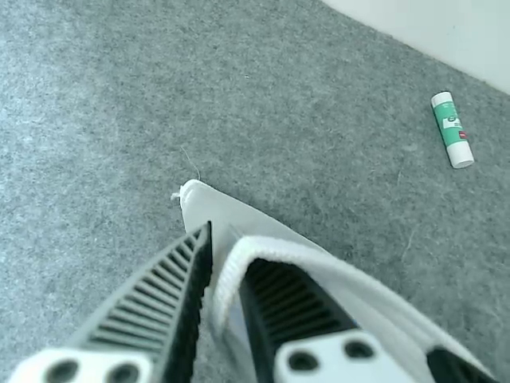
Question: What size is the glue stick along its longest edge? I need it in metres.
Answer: 0.093 metres

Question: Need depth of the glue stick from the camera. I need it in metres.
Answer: 0.402 metres

